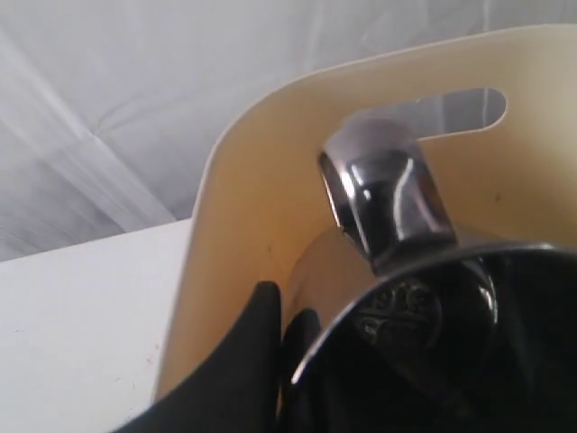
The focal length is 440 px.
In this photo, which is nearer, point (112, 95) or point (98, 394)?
point (98, 394)

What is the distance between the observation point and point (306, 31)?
312 millimetres

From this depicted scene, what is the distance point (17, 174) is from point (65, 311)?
0.153m

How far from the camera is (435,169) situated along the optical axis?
0.789ft

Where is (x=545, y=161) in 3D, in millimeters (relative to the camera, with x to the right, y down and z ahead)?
(125, -17, 216)

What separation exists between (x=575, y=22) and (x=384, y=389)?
350 mm

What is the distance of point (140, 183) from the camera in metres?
0.432

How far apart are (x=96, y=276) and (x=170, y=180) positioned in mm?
114

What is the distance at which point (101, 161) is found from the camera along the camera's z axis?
408mm

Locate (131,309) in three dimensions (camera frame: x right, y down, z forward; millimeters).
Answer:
(-114, 83, 327)

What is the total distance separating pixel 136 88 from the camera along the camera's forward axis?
34.7 cm

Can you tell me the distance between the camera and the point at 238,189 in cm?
18.4

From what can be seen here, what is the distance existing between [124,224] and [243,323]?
41.9 centimetres

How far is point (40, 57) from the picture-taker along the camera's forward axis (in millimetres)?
323

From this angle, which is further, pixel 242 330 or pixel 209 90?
pixel 209 90

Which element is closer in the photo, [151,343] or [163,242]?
[151,343]

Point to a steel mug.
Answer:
(388, 199)

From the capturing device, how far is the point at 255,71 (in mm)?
337
